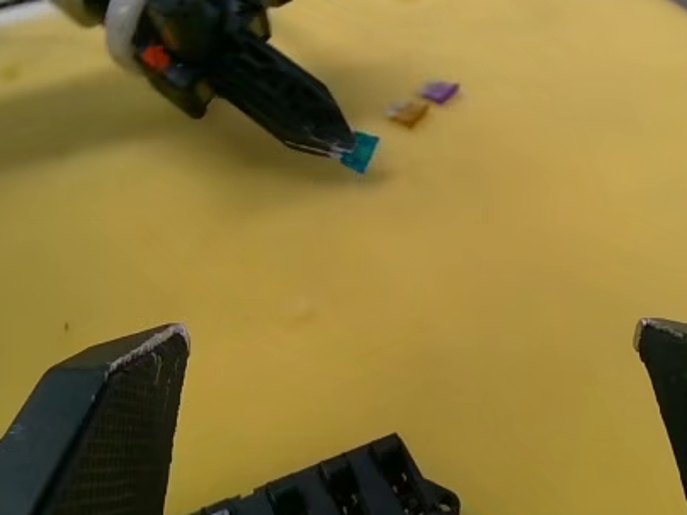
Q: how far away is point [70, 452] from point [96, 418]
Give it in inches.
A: 0.2 in.
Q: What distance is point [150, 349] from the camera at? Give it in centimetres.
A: 8.7 cm.
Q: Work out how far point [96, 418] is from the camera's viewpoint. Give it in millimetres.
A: 68 mm.
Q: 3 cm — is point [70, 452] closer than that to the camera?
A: No.
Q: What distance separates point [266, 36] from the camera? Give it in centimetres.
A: 32.2 cm.
